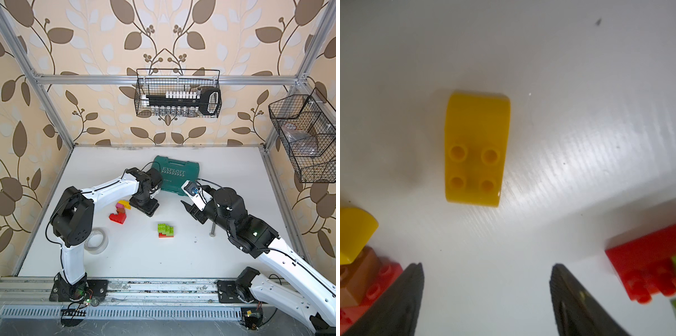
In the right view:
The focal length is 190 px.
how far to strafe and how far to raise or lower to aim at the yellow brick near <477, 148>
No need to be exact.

Left by 5 millimetres, then up by 54 millimetres

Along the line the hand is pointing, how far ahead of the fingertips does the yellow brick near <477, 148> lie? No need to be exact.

~27 millimetres

